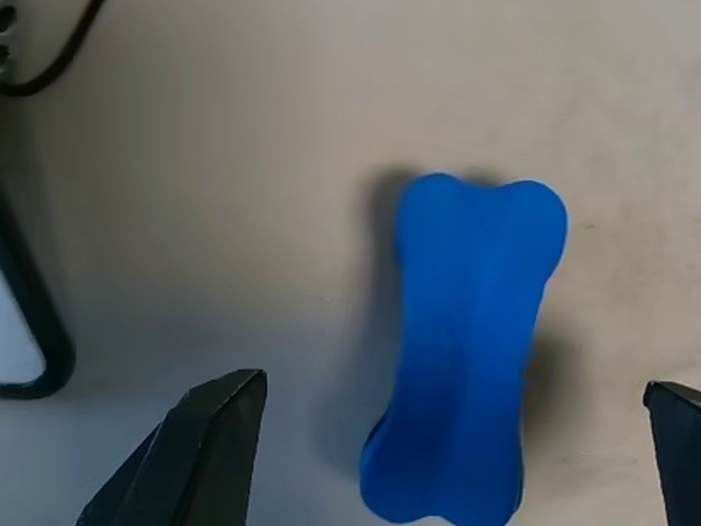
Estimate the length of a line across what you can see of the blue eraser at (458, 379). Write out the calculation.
Real size ≈ 6.1 cm
Edges: (438, 515), (487, 187)
Apparent size = √((487 − 438)² + (515 − 187)²) = 332 px
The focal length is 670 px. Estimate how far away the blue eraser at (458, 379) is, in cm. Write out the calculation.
Distance = focal length × real size / apparent size = 670 × 6.1 / 332 = 12.3 cm
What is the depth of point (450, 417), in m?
0.123
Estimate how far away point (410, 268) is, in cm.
12.2
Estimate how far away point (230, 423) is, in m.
0.098
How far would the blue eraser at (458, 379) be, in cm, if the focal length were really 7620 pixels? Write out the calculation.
Distance = focal length × real size / apparent size = 7620 × 6.1 / 332 = 140.0 cm
